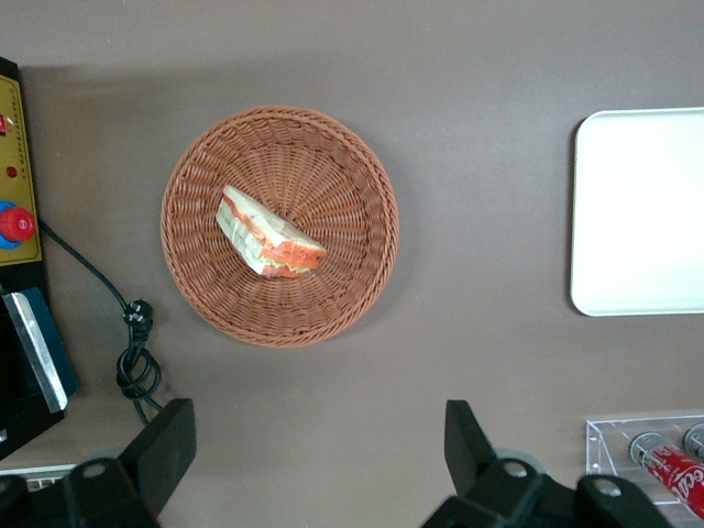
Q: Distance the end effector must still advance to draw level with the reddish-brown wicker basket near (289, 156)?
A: About 0.410 meters.
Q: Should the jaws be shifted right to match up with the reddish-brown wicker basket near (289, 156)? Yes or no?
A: No.
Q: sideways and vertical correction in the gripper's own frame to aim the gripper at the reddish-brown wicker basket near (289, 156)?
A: Left by 0.069 meters / up by 0.131 meters.
